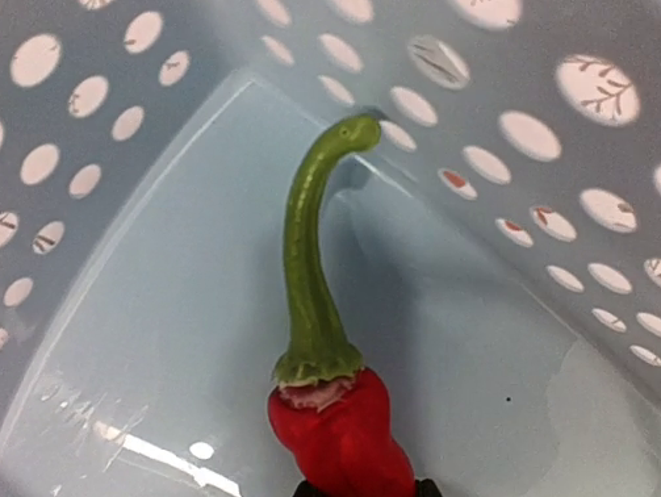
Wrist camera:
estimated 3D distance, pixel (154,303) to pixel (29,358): 4.3cm
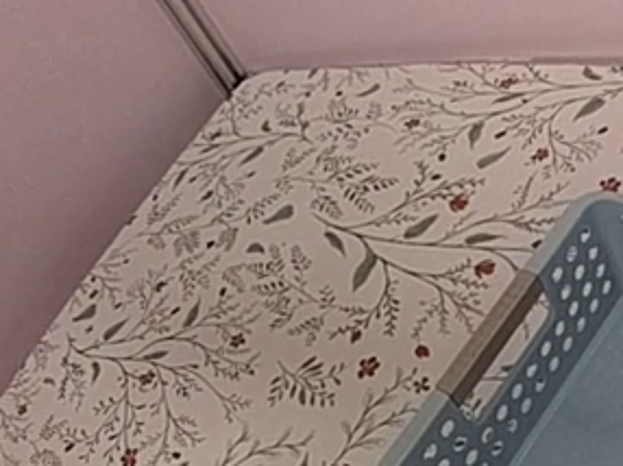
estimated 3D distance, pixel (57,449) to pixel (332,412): 27.1cm
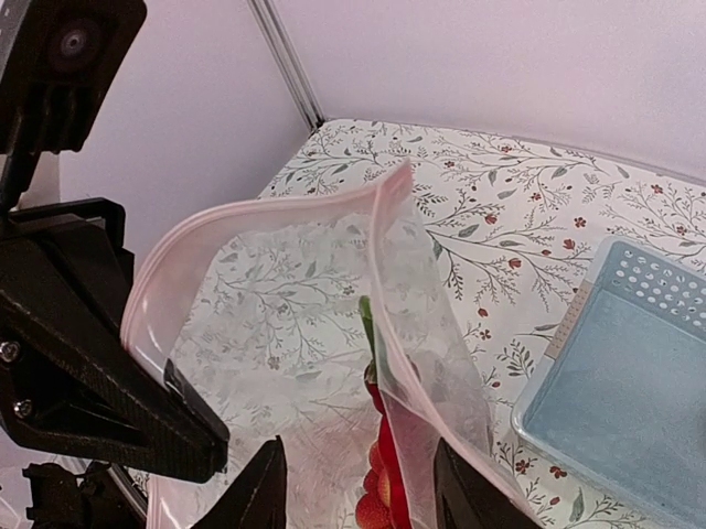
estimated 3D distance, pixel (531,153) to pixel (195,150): 53.3cm
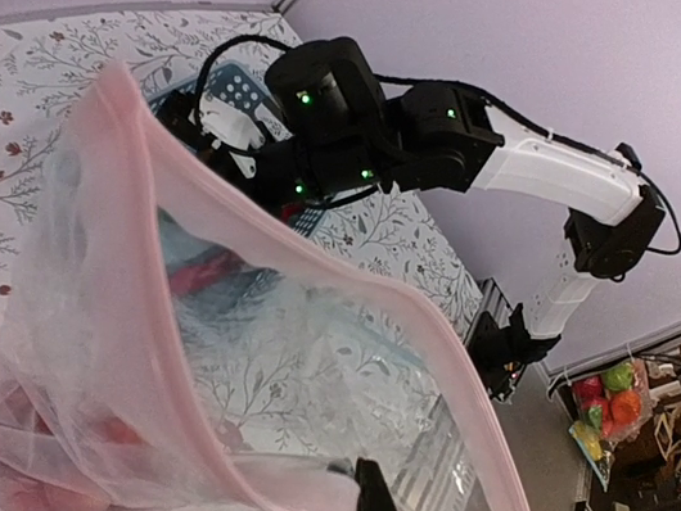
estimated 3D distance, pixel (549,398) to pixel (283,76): 88.2cm
